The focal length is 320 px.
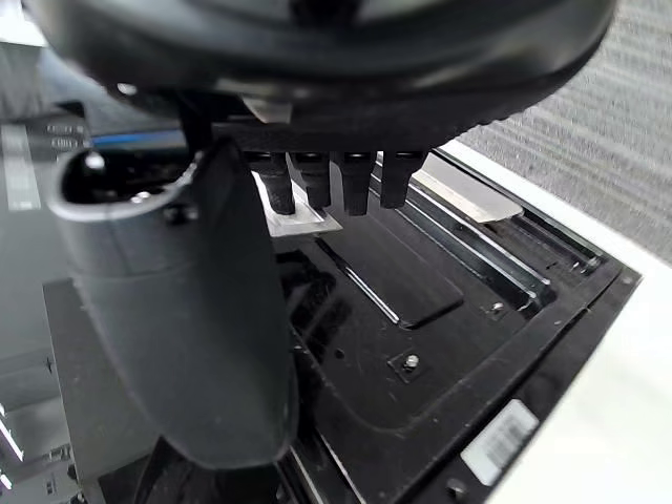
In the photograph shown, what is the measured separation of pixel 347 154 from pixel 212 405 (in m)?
0.083

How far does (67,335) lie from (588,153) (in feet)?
2.220

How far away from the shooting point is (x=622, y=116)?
1.538 ft

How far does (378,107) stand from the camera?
5.1 centimetres

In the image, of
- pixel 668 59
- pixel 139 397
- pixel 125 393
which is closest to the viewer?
pixel 139 397

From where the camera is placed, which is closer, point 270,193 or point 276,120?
point 276,120

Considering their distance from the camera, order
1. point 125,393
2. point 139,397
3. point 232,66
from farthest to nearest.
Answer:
point 125,393, point 139,397, point 232,66

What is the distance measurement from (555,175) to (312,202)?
57.1 centimetres

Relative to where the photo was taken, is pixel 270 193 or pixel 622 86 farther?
pixel 622 86

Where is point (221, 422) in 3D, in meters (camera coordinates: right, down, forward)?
(-0.027, 0.038, 0.072)

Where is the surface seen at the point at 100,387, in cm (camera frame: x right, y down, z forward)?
(-10.4, 5.7, 13.7)

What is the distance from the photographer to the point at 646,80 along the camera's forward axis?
437 mm

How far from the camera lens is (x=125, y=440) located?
0.124 m

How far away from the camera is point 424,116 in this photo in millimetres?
56

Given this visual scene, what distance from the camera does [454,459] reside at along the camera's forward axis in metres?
0.141

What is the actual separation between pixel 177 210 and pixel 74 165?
0.020m

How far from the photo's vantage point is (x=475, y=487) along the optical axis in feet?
0.438

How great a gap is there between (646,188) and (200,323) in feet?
2.087

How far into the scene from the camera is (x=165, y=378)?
2.30 inches

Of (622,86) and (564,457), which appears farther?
(622,86)

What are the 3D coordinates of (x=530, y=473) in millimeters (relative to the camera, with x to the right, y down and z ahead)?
(88, 100, 145)

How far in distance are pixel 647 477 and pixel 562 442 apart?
4.5 centimetres

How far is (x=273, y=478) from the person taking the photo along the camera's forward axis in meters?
0.121
